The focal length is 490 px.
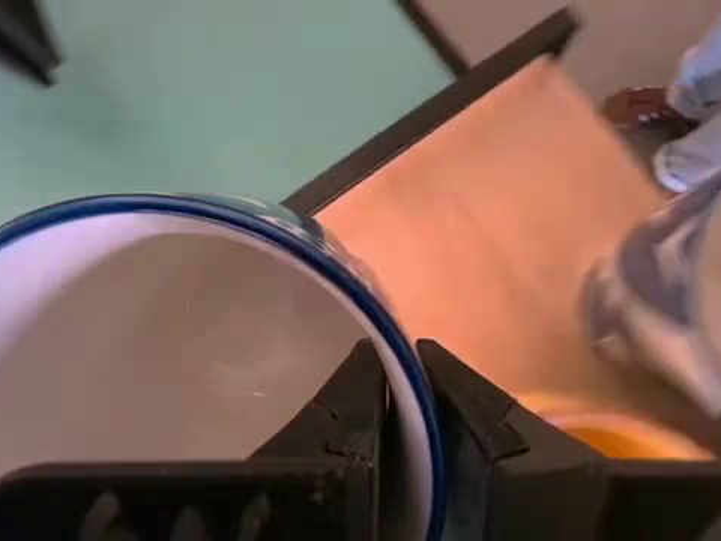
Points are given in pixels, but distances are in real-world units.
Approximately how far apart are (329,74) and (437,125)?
0.746 ft

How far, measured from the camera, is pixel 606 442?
20.7 centimetres

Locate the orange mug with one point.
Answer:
(591,433)

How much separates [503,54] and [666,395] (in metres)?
0.168

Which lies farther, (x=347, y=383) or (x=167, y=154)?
(x=167, y=154)

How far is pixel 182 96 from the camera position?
0.419m

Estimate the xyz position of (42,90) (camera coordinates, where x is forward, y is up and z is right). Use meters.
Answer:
(0.429, 0.161, -0.285)

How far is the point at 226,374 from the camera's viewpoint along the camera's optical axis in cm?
12.7

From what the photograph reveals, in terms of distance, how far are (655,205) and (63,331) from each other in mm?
241

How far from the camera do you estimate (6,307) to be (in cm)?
10.1

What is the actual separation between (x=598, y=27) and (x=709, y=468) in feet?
4.908

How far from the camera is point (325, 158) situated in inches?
15.82

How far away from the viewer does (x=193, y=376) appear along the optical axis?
0.412ft

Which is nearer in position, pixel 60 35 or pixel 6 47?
pixel 6 47

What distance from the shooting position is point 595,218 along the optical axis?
0.229 m

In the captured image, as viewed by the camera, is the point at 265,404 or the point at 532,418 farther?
the point at 265,404

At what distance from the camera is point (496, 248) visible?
9.15 inches

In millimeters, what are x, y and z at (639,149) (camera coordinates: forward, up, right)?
(1211, 300, 691)
